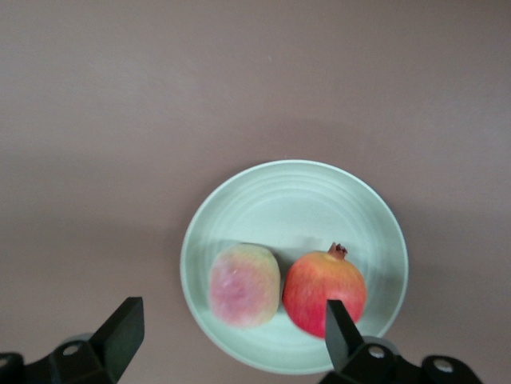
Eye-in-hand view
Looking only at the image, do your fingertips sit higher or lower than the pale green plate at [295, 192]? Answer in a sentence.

In the image, the fingertips appear lower than the pale green plate at [295, 192].

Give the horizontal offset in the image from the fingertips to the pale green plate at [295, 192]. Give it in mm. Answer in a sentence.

Relative to the jaws, the side-to-side position of the pale green plate at [295, 192] is 50 millimeters right.

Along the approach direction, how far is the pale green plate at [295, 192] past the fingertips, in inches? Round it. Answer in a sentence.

The along-axis distance from the fingertips to the pale green plate at [295, 192] works out to 6 inches.

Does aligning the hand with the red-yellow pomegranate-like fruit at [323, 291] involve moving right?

Yes

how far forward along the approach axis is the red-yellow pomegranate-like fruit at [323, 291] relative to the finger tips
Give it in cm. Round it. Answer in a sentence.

The fingertips would come level with the red-yellow pomegranate-like fruit at [323, 291] after a forward move of 10 centimeters.

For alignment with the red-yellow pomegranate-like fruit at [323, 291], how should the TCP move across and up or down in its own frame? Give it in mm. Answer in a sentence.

The in-plane displacement from the gripper axis to the red-yellow pomegranate-like fruit at [323, 291] amounts to 69 millimeters right and 37 millimeters down.

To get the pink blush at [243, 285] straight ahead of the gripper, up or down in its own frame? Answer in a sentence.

In the gripper's own frame, the vertical direction toward the pink blush at [243, 285] is down.

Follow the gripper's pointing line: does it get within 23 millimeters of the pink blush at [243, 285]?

No

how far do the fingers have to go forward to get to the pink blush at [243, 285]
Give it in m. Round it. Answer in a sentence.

In the pointing direction, the distance still to close between the jaws and the pink blush at [243, 285] is 0.11 meters.

